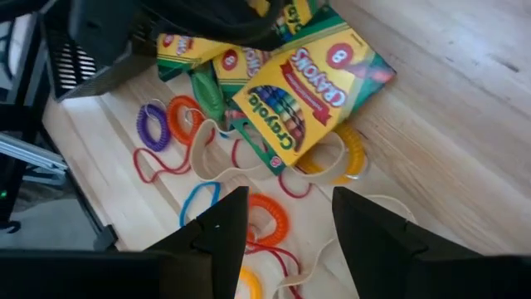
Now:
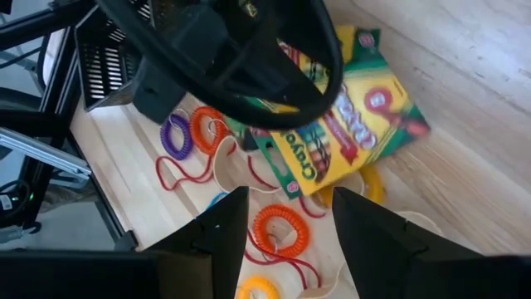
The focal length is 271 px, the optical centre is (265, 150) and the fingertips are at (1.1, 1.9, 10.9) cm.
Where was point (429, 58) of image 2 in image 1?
[402, 44]
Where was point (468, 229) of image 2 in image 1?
[442, 214]
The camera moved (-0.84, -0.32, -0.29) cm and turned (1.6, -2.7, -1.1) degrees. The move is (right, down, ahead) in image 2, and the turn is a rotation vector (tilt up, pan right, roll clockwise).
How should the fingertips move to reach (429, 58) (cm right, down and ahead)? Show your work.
Match in image 1: (402, 44)
Lens distortion: small
Corrected for the turn = (402, 44) rotated by (-1.6, 2.7, 1.1) degrees = (419, 53)
Parallax in x = 419 - 429 = -10 px
Pixels from centre = 419 - 265 = 154 px
Depth = (focal length × move right - pixels from centre × move ahead) / parallax = (271 × (-0.84) - 154 × (-0.29)) / (-10) = (-227.64 - (-44.66)) / (-10) = -182.98 / (-10) = 18.3 cm
Right of the camera ≈ 11.2 cm
Down from the camera ≈ -6.3 cm
Offset = (right, down, depth) - fingertips = (11.2, -6.3, 18.3) - (1.1, 1.9, 10.9) = (10.1, -8.2, 7.4) cm
Between the fingers? no
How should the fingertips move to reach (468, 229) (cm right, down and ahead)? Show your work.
Match in image 1: (442, 214)
Lens distortion: small
Corrected for the turn = (442, 214) rotated by (-1.6, 2.7, 1.1) degrees = (461, 228)
Parallax in x = 461 - 468 = -7 px, too small to triangulate
Depth ≈ 17.2 cm
Right of the camera = (x - centre x) × depth / focal length = (468 - 265) × 17.2 / 271 = 12.9 cm
Down from the camera = (y - centre y) × depth / focal length = (229 - 150) × 17.2 / 271 = 5.0 cm
Offset = (right, down, depth) - fingertips = (12.9, 5.0, 17.2) - (1.1, 1.9, 10.9) = (11.8, 3.1, 6.3) cm
Between the fingers? no
